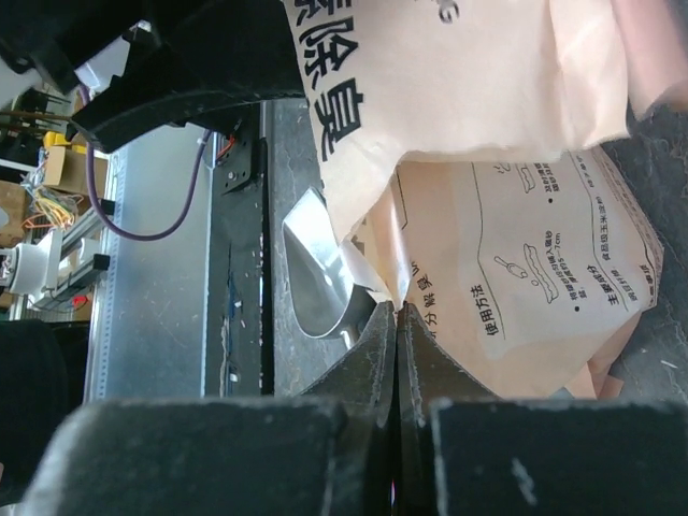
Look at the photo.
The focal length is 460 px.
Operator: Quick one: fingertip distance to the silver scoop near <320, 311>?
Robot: 26 cm
